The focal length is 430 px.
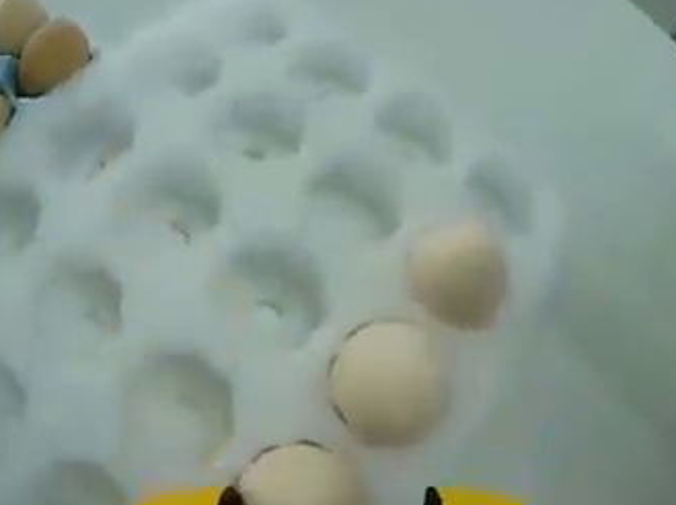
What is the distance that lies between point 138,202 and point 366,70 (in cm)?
13.0

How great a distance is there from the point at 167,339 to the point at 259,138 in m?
0.092

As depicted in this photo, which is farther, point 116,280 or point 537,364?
point 537,364

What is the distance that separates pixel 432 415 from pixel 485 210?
0.100 metres

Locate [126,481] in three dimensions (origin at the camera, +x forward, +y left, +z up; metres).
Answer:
(0.113, 0.069, -0.073)

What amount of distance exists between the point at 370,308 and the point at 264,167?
71mm

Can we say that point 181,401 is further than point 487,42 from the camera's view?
No

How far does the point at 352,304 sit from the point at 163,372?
0.071 meters

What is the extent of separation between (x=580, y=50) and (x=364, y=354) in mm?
396

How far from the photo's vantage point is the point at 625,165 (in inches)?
11.38

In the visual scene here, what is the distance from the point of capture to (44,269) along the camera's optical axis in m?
0.134

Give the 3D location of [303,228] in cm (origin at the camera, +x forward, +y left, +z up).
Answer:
(16.5, 1.3, 0.9)

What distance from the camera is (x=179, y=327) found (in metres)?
0.140

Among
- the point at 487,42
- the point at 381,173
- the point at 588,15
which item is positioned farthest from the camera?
the point at 588,15

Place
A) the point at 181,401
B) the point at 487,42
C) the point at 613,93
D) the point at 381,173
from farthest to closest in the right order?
the point at 613,93, the point at 487,42, the point at 381,173, the point at 181,401

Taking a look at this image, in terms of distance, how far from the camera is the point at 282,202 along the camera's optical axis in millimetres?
168

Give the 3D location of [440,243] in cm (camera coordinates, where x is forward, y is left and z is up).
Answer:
(15.8, -3.8, 0.4)

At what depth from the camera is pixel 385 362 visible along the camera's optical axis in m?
0.134

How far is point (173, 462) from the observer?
0.120 meters

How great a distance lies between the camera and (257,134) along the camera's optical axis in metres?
0.179

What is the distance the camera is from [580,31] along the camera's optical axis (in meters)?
0.373

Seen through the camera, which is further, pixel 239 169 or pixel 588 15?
pixel 588 15

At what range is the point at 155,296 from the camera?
0.142 meters
